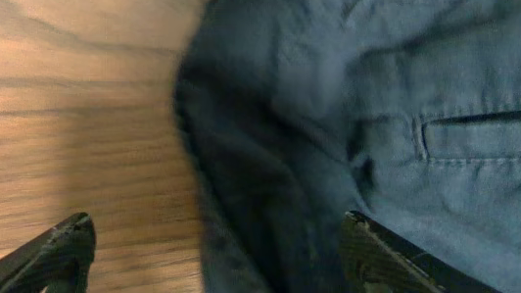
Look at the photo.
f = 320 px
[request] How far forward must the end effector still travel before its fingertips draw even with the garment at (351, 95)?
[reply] Along where the gripper points, the separation between its tips and the garment is 7.0 centimetres.
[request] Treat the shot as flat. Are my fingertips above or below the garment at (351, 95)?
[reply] The fingertips appear below the garment at (351, 95) in the shot.
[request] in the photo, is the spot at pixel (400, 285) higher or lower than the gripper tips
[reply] In the photo, the spot at pixel (400, 285) appears lower than the gripper tips.
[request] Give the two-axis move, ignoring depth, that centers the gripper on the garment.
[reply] In the wrist camera view, aligning the jaws with the garment takes a move of 6.4 centimetres right and 1.5 centimetres up.
